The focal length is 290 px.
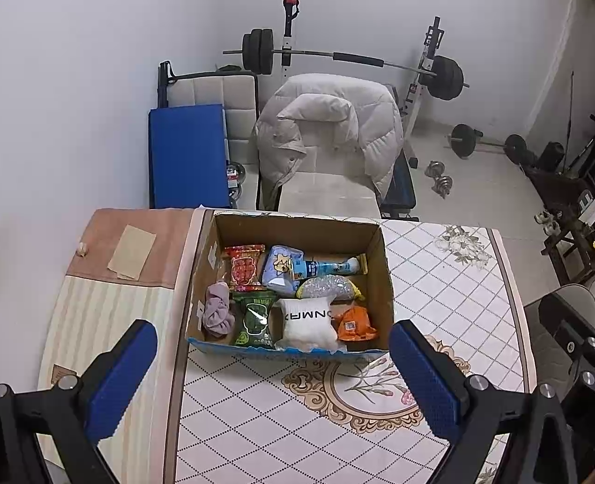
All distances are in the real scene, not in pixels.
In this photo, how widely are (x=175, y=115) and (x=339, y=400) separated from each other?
107.0 centimetres

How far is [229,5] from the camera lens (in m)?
1.417

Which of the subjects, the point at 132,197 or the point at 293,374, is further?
the point at 132,197

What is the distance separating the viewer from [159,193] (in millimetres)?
995

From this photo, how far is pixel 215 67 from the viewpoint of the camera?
163.9cm

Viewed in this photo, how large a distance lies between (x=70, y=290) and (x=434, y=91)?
88.90 inches

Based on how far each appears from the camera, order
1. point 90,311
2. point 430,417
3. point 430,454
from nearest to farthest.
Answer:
point 430,417 < point 430,454 < point 90,311

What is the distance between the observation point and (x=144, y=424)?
1.319 ft

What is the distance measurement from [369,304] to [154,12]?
1.227 meters

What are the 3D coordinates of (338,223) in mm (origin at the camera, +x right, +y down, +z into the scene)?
(83, -37, 568)

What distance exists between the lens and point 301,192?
1165mm

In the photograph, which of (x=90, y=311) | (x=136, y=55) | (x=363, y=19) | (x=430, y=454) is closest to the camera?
(x=430, y=454)

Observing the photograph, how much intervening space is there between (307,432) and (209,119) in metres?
1.056

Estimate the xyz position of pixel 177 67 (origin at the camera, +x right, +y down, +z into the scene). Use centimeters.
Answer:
(-54.5, -82.3, 106.2)

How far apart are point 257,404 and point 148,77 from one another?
1.110 m

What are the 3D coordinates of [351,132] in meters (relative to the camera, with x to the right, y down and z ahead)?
(0.221, -0.433, 1.054)

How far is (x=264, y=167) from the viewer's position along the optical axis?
1.191 metres

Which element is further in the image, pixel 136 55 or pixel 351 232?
pixel 136 55

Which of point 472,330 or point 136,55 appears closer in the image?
point 472,330

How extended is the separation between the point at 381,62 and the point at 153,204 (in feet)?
5.351

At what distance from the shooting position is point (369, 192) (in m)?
1.199

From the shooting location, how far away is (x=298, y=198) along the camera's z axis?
114.7cm

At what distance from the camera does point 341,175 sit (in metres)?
1.234
